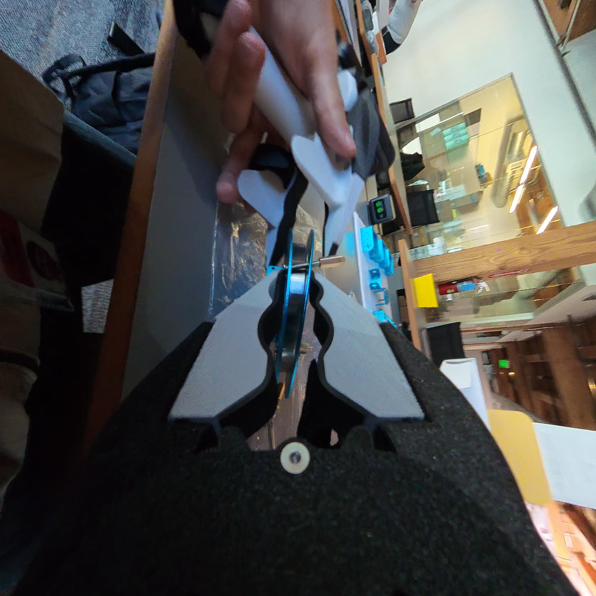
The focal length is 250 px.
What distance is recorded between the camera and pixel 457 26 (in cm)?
467.9

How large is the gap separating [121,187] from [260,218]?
0.17 m

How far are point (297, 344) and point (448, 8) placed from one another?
7.88m

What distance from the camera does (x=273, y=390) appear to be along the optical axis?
0.08 m

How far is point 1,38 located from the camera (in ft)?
2.25

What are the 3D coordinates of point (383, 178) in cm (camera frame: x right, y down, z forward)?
(60.3, -84.5, 176.2)

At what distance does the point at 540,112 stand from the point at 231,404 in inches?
228.51

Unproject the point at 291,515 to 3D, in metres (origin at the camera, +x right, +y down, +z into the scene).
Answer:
(-0.001, 0.038, 0.044)

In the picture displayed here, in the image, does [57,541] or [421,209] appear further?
[421,209]

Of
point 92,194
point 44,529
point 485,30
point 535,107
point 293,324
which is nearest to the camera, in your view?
point 293,324

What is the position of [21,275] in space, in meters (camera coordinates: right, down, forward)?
(-0.196, -0.016, 0.177)

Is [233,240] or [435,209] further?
[435,209]

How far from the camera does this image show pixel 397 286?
1.45 meters

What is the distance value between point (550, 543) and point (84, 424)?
823.8cm

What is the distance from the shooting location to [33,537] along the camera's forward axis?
0.18m

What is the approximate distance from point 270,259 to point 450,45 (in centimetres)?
706.0

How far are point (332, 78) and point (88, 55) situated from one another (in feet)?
4.10

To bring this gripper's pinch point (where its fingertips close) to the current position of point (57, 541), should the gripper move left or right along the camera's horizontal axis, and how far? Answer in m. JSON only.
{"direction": "left", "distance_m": 0.041}

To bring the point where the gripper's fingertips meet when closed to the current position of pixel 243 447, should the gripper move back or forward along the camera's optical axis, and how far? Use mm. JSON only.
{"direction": "back", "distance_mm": 96}

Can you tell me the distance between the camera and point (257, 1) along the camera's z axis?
149 mm

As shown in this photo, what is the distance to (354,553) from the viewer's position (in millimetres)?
40

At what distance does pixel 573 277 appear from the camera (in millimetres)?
3272

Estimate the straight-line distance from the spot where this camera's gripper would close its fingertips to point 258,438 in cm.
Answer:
14.1

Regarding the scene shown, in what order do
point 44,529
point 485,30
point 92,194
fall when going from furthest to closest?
1. point 485,30
2. point 92,194
3. point 44,529

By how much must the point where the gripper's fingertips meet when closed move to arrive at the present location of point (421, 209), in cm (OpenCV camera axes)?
(130.0, -92.1, 248.8)

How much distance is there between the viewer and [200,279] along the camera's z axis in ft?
0.59
